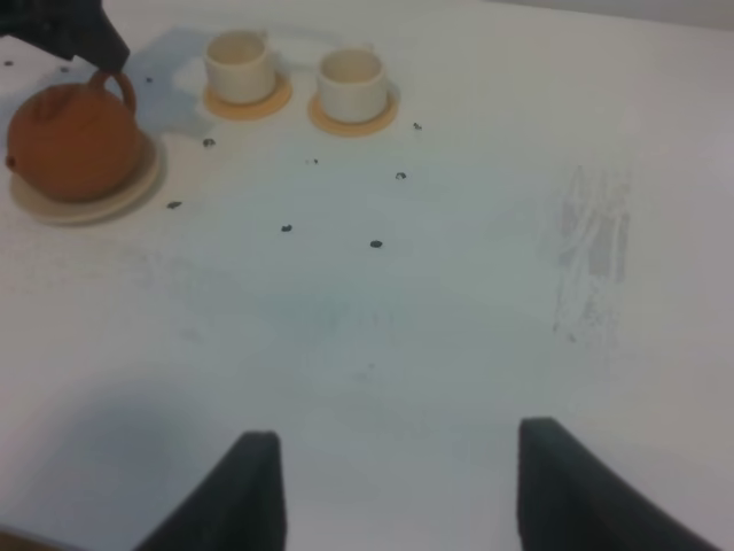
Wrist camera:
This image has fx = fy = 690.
closest between the spot at column 176, row 408 and the spot at column 233, row 464: the spot at column 233, row 464
Euclidean the spot at column 535, row 339–the spot at column 716, row 161: 22.6 centimeters
depth reading for the spot at column 716, row 161: 52.2 centimeters
depth to the spot at column 38, row 193: 50.1 centimeters
the spot at column 251, row 270 range from camera: 46.6 centimeters
camera depth of the spot at column 535, row 339: 42.2 centimeters
the spot at column 176, row 408 → the spot at column 38, row 193 length: 21.2 centimeters
